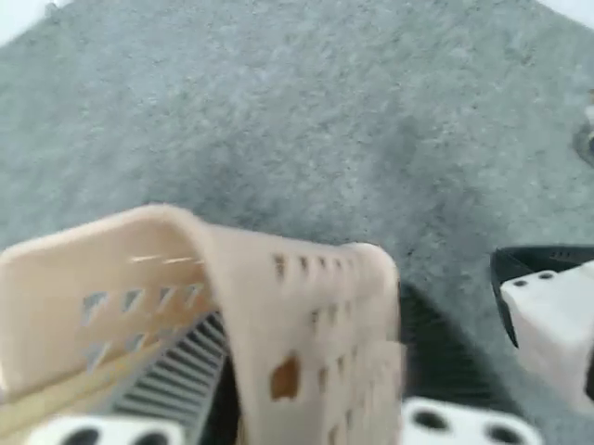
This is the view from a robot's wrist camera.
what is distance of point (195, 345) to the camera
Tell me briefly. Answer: About 98 millimeters.
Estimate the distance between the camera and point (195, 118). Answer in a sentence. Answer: I'd estimate 308 millimeters.
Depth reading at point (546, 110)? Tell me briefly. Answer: 333 millimeters.
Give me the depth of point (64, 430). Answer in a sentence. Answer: The depth is 71 millimeters.
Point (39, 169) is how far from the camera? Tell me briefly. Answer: Around 285 millimeters.
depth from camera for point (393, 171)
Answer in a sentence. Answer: The depth is 301 millimeters.
